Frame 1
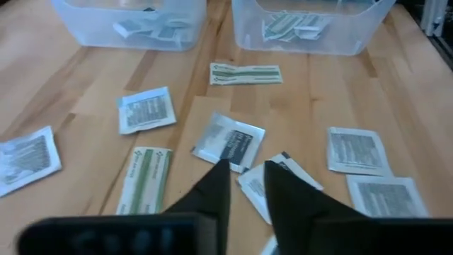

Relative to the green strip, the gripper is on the right.
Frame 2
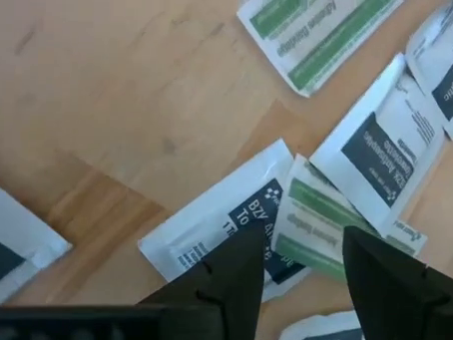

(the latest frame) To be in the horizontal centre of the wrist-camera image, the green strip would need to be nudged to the left.
